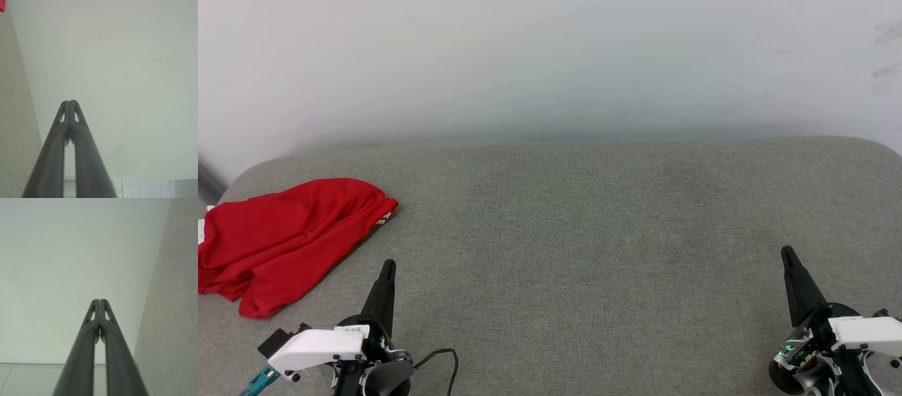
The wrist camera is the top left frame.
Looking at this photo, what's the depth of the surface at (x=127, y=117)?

Looks like 76.4cm.

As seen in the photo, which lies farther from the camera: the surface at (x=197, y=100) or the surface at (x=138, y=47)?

It's the surface at (x=197, y=100).

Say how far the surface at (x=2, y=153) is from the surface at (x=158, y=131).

I get 80.8cm.

